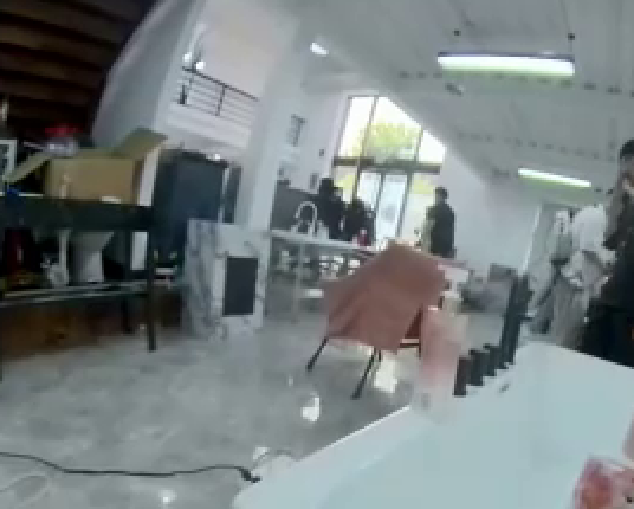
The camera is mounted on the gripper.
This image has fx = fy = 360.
- the point at (592, 138) distance from viewpoint: 3.69 metres
- the bottle @ (630, 481) → the point at (604, 448) length: 1.39 metres
